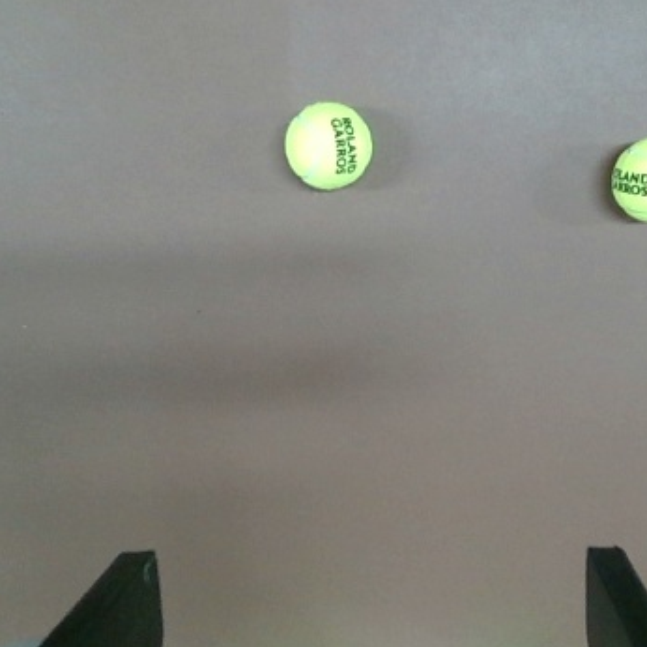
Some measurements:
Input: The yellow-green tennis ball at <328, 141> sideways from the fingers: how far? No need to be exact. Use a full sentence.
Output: The off-center distance of the yellow-green tennis ball at <328, 141> from the gripper centerline is 6 cm left.
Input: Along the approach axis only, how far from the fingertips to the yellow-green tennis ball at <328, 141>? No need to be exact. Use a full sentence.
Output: In the gripper's forward direction, the gap from the tips to the yellow-green tennis ball at <328, 141> measures 42 cm.
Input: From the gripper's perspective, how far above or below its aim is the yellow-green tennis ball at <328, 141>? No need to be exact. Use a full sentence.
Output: In tool coordinates, the vertical delta from the gripper's pointing axis to the yellow-green tennis ball at <328, 141> is 13 cm up.
